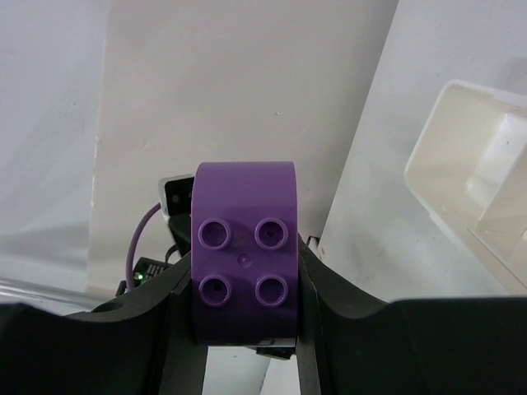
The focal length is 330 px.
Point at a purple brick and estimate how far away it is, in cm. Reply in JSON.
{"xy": [244, 201], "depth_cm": 9.7}
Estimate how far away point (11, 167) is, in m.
0.792
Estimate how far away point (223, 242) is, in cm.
9.4
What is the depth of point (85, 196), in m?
0.825
